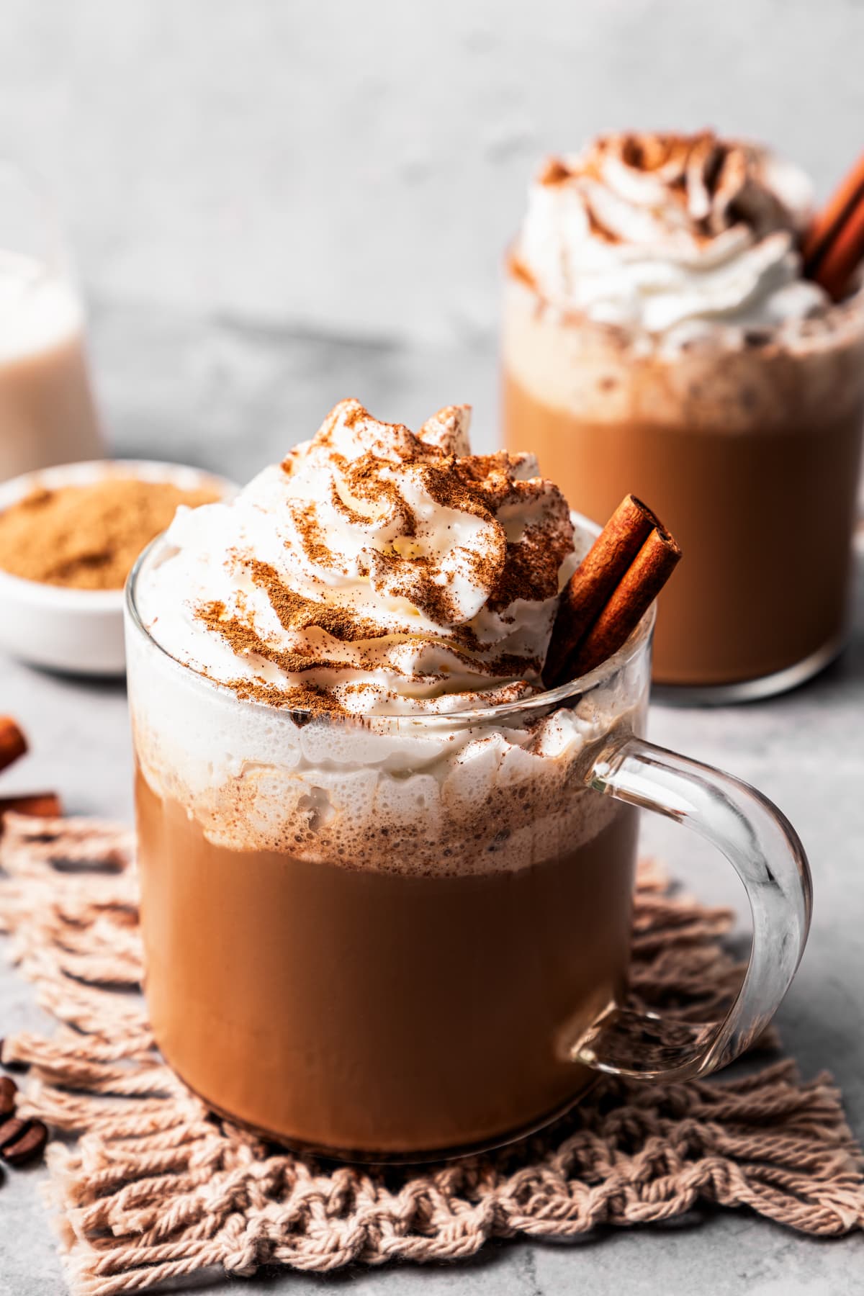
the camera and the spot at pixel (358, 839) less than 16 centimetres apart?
No.

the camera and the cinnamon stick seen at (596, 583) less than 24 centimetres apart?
No.

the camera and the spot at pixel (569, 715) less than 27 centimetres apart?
No.

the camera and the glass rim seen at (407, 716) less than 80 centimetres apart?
Yes.

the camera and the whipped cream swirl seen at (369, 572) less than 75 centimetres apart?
Yes.

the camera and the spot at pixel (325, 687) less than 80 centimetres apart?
Yes.

